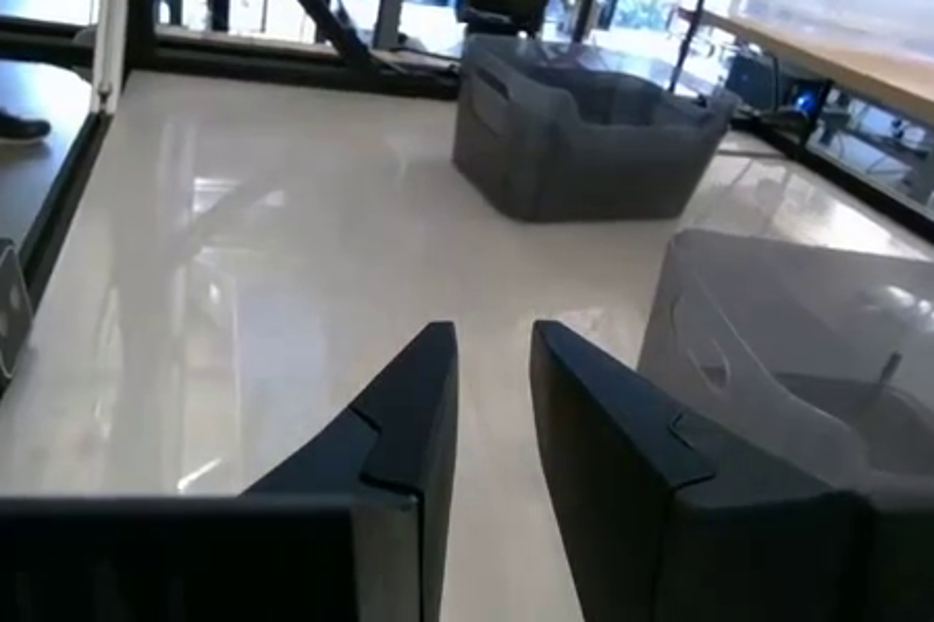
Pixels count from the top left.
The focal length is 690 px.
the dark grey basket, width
20cm
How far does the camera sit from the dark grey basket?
It's roughly 47cm from the lens.
